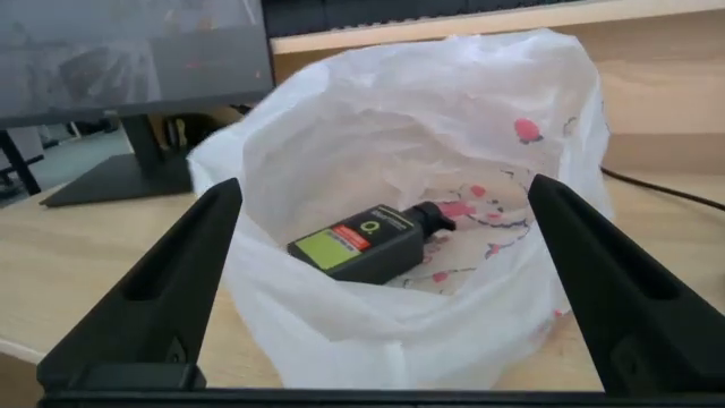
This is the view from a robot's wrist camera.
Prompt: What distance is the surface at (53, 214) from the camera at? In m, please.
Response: approximately 0.524 meters

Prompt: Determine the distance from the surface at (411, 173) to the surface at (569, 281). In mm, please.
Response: approximately 324 millimeters

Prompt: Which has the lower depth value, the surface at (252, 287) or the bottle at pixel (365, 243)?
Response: the surface at (252, 287)

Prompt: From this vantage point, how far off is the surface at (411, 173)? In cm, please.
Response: approximately 42.0 centimeters

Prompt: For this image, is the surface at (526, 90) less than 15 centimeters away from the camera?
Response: no

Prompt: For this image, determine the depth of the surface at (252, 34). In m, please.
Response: approximately 0.498 meters

